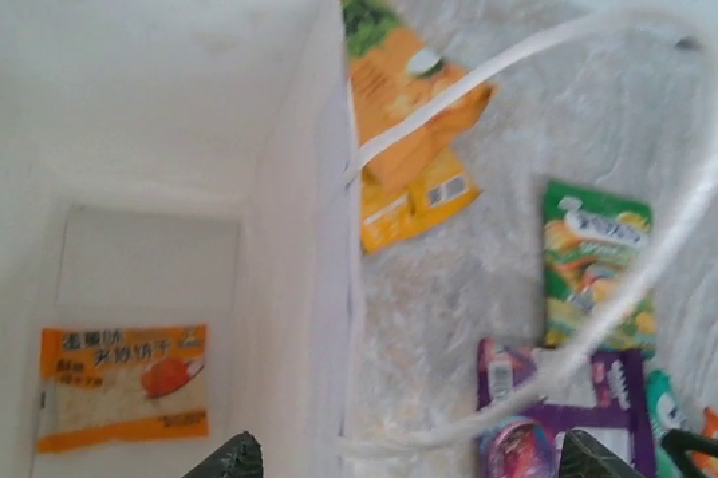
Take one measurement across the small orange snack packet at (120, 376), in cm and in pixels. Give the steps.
Physical size ≈ 7.0 cm
Opposite edges: (120, 330), (122, 439)
Apparent size = sqrt((122 - 120)^2 + (439 - 330)^2) = 109 px
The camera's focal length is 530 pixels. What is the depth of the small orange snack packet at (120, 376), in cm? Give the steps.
Distance = focal length * physical size / apparent size = 530 * 7.0 / 109 = 34.0 cm
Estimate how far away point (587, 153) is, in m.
0.558
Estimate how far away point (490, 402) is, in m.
0.434
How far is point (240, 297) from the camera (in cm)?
37.9
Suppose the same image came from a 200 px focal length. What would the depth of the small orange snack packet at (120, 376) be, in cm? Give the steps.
Distance = focal length * physical size / apparent size = 200 * 7.0 / 109 = 12.8 cm
